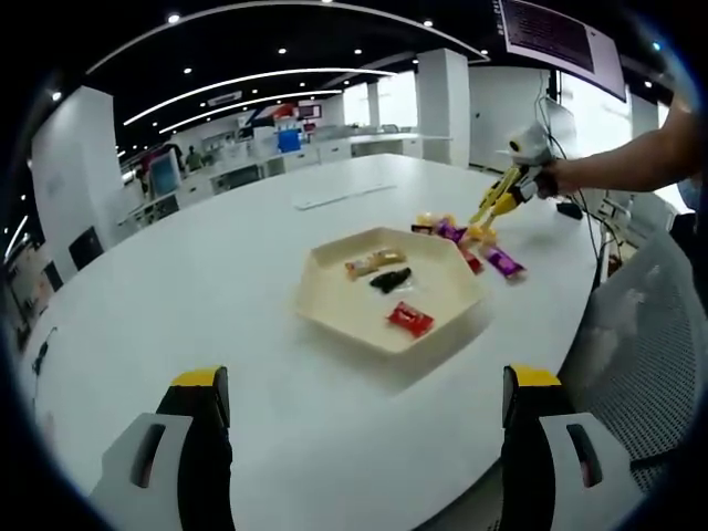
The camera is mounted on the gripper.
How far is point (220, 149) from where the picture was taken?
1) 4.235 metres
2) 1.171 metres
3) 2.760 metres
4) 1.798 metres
4) 1.798 metres

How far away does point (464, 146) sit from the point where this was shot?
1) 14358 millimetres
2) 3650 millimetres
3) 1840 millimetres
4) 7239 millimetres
2) 3650 millimetres

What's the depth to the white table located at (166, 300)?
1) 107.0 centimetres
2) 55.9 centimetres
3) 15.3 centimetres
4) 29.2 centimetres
4) 29.2 centimetres

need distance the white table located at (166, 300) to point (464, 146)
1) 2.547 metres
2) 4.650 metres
2) 4.650 metres

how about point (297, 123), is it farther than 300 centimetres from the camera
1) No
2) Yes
2) Yes

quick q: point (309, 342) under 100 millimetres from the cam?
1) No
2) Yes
1) No

